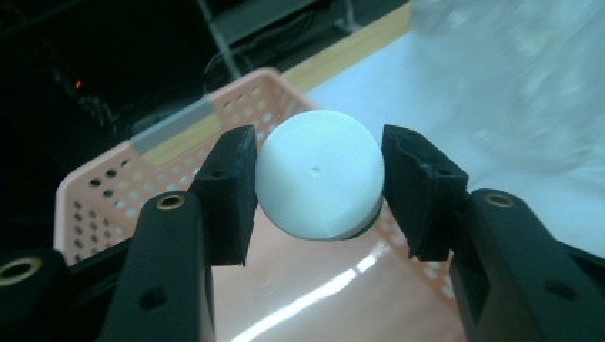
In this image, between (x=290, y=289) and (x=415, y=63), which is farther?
(x=415, y=63)

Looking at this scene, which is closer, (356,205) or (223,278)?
(356,205)

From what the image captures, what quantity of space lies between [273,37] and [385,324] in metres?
2.083

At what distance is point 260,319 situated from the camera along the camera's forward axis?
22.6cm

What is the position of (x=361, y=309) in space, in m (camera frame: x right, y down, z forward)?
(0.041, 0.096, 0.214)

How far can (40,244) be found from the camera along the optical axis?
1.058m

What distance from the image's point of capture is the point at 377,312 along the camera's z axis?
21.1 centimetres

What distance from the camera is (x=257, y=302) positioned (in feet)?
0.771

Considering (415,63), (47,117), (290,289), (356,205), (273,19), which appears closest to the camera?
(356,205)

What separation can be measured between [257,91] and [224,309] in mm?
197

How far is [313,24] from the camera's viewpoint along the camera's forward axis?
6.570 feet

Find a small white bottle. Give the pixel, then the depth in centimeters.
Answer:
(318, 175), 9.1 centimeters

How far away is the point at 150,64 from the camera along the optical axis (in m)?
1.572

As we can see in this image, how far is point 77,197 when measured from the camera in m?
0.262

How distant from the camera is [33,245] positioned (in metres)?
1.039

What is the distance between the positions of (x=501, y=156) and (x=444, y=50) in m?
0.175

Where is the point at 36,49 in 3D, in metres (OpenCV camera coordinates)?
(-1.209, -0.556, 1.395)
